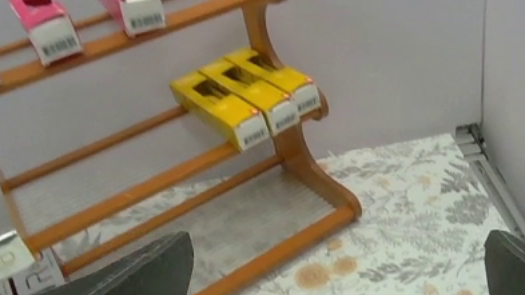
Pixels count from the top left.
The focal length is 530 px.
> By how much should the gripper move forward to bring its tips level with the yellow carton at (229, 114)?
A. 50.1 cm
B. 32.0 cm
B
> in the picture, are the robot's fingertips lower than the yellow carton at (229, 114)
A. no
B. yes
B
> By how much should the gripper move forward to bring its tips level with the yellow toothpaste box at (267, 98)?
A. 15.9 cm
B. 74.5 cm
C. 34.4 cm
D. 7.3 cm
C
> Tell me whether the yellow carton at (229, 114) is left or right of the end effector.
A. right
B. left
B
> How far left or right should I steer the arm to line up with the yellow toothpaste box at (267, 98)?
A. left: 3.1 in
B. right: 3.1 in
A
